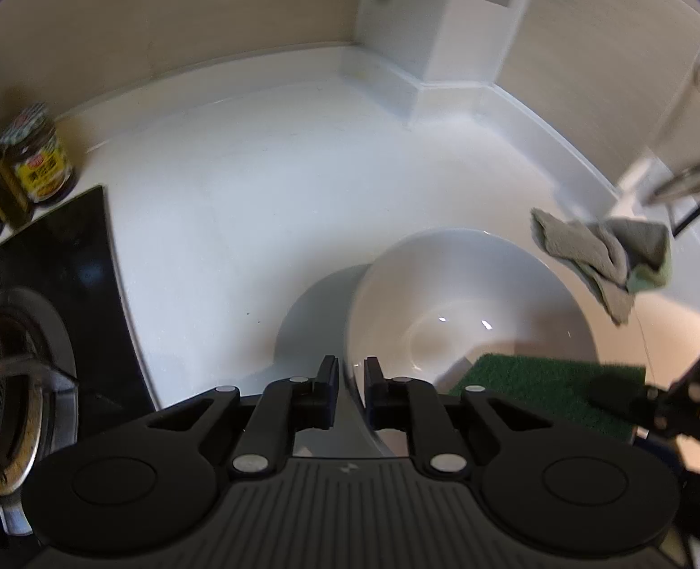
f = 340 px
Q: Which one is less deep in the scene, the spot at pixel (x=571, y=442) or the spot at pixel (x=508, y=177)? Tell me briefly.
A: The spot at pixel (x=571, y=442).
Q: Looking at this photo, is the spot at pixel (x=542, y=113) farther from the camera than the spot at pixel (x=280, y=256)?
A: yes
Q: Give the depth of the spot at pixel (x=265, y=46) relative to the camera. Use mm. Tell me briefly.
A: Somewhere near 346 millimeters.
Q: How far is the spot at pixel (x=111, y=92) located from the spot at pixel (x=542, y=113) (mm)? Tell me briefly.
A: Approximately 552 millimeters.
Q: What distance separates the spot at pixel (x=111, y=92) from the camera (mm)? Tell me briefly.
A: About 270 millimeters from the camera.
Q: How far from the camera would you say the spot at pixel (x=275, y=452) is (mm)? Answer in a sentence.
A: Its depth is about 63 millimeters.
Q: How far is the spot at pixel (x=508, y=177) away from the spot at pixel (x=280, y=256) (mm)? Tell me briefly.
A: Best guess: 296 millimeters.
